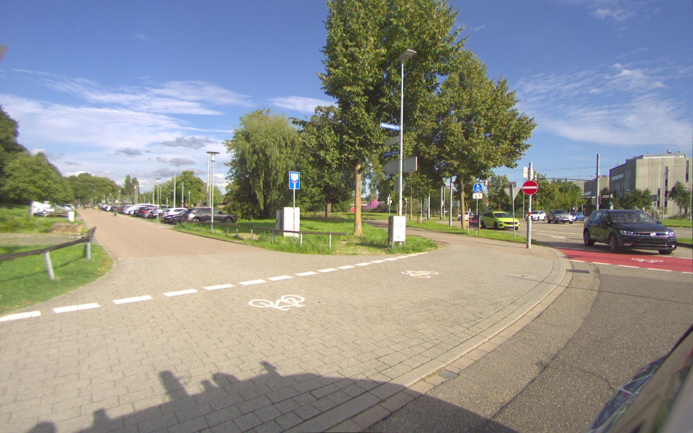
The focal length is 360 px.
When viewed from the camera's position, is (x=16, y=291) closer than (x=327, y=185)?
Yes

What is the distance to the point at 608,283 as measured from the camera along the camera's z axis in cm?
749

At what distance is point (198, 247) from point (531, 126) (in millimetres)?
20333

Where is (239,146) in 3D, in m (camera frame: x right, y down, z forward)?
(-9.99, -6.19, 35.02)

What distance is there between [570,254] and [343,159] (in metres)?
9.28

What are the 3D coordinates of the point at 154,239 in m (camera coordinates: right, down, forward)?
(-9.34, 1.30, 17.82)

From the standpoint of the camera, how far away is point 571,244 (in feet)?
55.3

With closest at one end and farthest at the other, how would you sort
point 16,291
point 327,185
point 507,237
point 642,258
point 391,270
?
point 16,291 < point 391,270 < point 642,258 < point 507,237 < point 327,185

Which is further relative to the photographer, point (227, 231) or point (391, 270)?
point (227, 231)

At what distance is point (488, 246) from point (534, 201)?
70.5 metres

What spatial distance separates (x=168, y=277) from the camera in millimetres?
7413

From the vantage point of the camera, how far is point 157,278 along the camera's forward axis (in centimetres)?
734

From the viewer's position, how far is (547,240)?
18557mm

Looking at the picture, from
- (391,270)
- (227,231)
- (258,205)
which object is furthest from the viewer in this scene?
(258,205)

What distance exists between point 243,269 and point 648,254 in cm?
1420

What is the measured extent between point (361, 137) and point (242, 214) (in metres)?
27.2

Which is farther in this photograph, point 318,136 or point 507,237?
point 507,237

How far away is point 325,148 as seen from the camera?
49.0 feet

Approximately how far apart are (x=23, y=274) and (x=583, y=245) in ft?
63.3

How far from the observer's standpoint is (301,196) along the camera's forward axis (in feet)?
111

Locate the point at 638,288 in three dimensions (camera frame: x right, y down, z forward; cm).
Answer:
(580, 144, 701)

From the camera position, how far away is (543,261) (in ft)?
36.3

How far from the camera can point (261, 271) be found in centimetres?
829
